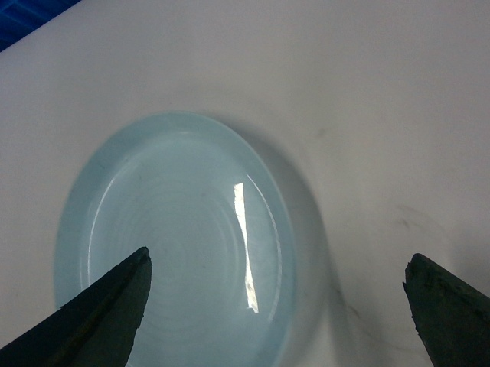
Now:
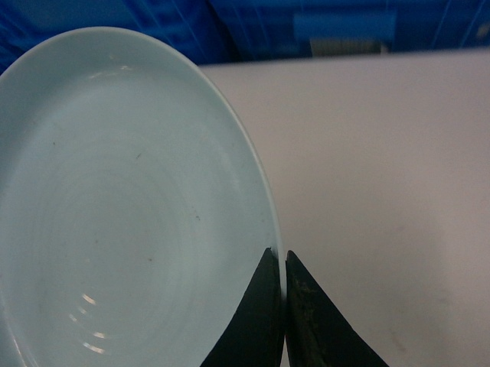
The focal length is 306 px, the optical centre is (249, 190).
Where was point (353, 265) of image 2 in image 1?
[281, 235]
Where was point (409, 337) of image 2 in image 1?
[376, 326]
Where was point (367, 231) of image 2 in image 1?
[294, 180]
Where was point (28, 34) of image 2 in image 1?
out of view
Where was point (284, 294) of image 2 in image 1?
on the gripper
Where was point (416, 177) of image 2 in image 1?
[351, 79]
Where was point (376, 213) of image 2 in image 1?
[302, 151]
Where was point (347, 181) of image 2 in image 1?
[257, 116]
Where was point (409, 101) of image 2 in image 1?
out of view
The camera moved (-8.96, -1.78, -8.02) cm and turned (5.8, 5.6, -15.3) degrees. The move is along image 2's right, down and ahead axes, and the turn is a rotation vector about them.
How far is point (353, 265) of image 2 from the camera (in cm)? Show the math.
Match in image 1: (281, 235)
Lens distortion: small
With the camera's turn undone = (281, 235) rotated by (-5.8, -5.6, 15.3) degrees = (234, 270)
Shift in x = 234 − 353 = -119 px
Pixels from centre = 234 − 249 = -15 px
Depth = (focal length × move right − pixels from centre × move ahead) ÷ shift = (306 × (-8.96) − (-15) × (-8.02)) ÷ (-119) = (-2741.76 − 120.3) ÷ (-119) = -2862.06 ÷ (-119) = 24.1 cm
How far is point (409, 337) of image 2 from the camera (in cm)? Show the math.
Match in image 1: (376, 326)
Lens distortion: small
With the camera's turn undone = (376, 326) rotated by (-5.8, -5.6, 15.3) degrees = (304, 386)
Shift in x = 304 − 409 = -105 px
Pixels from centre = 304 − 249 = 55 px
Depth = (focal length × move right − pixels from centre × move ahead) ÷ shift = (306 × (-8.96) − 55 × (-8.02)) ÷ (-105) = (-2741.76 − (-441.1)) ÷ (-105) = -2300.66 ÷ (-105) = 21.9 cm
